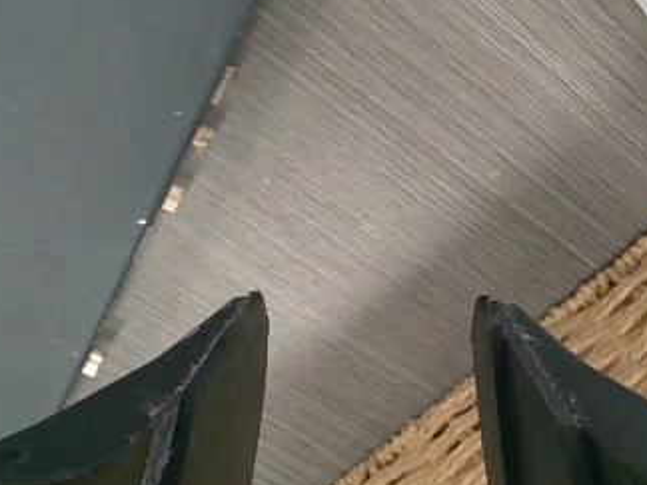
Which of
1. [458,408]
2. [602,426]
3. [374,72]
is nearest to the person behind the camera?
[602,426]

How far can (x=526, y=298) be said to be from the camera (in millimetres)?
331

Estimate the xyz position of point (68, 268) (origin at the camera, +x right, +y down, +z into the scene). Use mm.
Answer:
(-81, 8, 257)

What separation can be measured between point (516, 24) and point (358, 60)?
64 mm

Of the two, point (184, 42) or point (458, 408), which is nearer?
point (184, 42)

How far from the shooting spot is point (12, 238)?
253mm

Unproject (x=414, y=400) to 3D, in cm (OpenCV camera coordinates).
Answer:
(4.0, 6.8, 33.7)

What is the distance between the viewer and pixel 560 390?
95 mm

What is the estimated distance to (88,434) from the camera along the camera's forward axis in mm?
85

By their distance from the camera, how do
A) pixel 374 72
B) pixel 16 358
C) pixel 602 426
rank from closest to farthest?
pixel 602 426
pixel 16 358
pixel 374 72

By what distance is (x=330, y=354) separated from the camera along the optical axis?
1.069 ft

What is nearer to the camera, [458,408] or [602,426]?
[602,426]

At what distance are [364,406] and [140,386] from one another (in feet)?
0.80

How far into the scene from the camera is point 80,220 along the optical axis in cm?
25.4

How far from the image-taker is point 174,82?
0.24m

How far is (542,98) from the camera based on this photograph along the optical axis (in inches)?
12.10

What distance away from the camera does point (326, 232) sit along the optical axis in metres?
0.31

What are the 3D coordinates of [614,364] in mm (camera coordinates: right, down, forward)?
(108, 45, 283)

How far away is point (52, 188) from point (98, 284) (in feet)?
0.11

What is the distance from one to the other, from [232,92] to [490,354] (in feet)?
0.60

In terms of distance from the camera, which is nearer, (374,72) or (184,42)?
(184,42)

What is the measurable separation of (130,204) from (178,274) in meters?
0.06

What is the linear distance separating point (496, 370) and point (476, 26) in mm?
196
